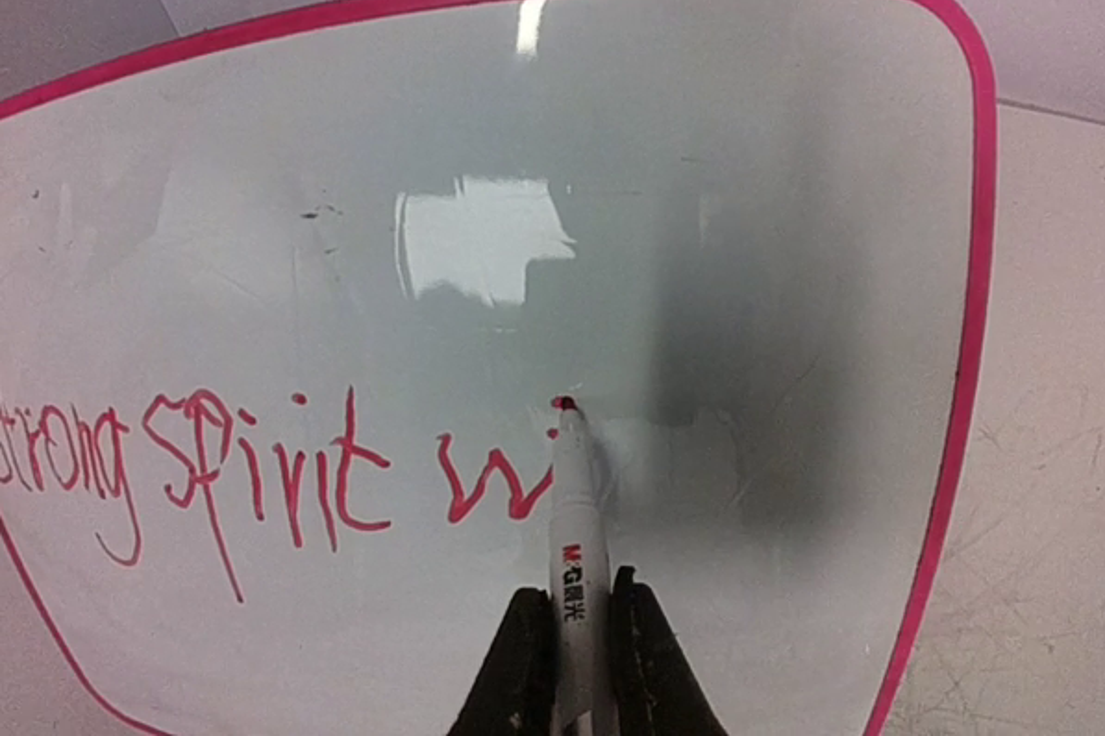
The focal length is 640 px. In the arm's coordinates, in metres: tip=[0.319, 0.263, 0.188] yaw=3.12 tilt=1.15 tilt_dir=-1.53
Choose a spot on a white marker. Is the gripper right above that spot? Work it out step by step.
White marker: pixel (585, 712)
Going straight down, the gripper lands at: (649, 686)
Gap right in the image ≈ 0.002 m
Gap up in the image ≈ -0.017 m
Image right, in the arm's axes = (cos(yaw), sin(yaw)) = (cos(3.12), sin(3.12)) = (-1.000, 0.022)
Image up, in the arm's axes = (-sin(yaw), cos(yaw)) = (-0.022, -1.000)
Move = gap right × image right + gap up × image up = 0.002 × (-1.000, 0.022) + (-0.017) × (-0.022, -1.000) = (-0.002, 0.017) m
New position = tip + move = (0.319, 0.263) + (-0.002, 0.017) = (0.317, 0.280) m
Distance to move = √((-0.002)² + 0.017²) = 0.017 m
Lined up (within 0.02 m)? 0.017 < 0.02, so yes
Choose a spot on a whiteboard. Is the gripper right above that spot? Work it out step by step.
Whiteboard: pixel (319, 245)
Going straight down, the gripper lands at: (649, 686)
Gap right in the image ≈ -0.063 m
Gap up in the image ≈ 0.079 m
Image right, in the arm's axes = (cos(yaw), sin(yaw)) = (cos(3.12), sin(3.12)) = (-1.000, 0.022)
Image up, in the arm's axes = (-sin(yaw), cos(yaw)) = (-0.022, -1.000)
Move = gap right × image right + gap up × image up = -0.063 × (-1.000, 0.022) + 0.079 × (-0.022, -1.000) = (0.061, -0.080) m
New position = tip + move = (0.319, 0.263) + (0.061, -0.080) = (0.380, 0.183) m
Distance to move = √(0.061² + (-0.080)²) = 0.101 m
Lined up (within 0.02 m)? 0.101 ≥ 0.02, so no
